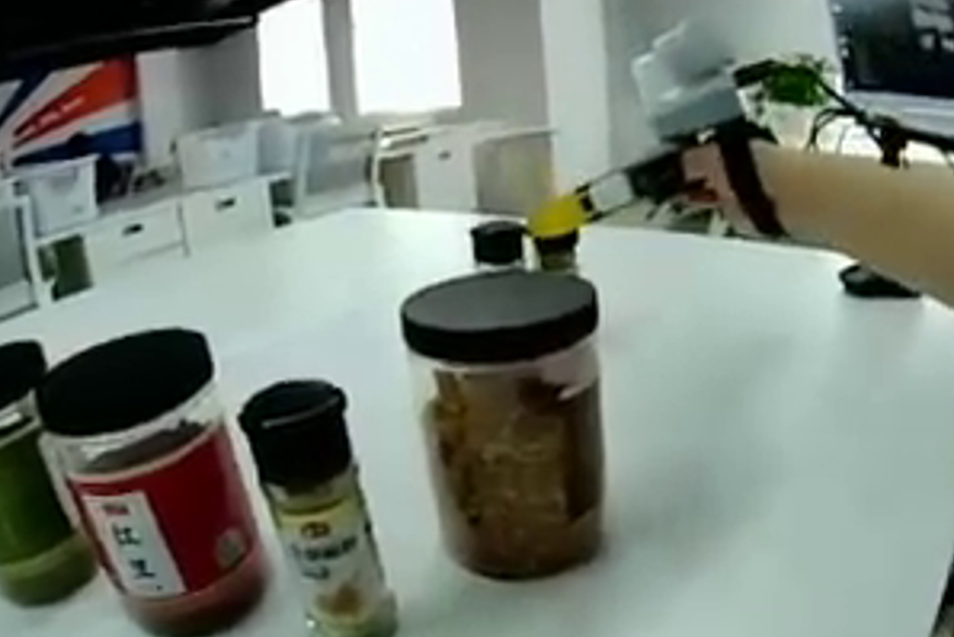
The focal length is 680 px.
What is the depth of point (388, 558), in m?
0.314
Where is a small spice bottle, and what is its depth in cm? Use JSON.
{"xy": [296, 424], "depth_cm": 22.0}
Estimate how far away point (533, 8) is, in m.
3.983
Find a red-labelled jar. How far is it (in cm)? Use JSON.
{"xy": [132, 408], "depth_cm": 22.0}
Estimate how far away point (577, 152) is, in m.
4.430
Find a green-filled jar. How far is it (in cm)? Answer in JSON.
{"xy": [17, 481], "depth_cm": 24.6}
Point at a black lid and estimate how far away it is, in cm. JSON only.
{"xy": [488, 318], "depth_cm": 26.4}
